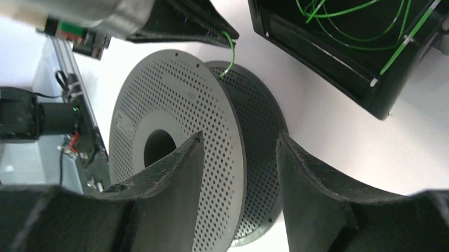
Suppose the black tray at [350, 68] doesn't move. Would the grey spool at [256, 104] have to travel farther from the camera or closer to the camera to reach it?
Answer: closer
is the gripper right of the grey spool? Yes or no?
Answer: no
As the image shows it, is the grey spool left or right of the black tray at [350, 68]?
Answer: left
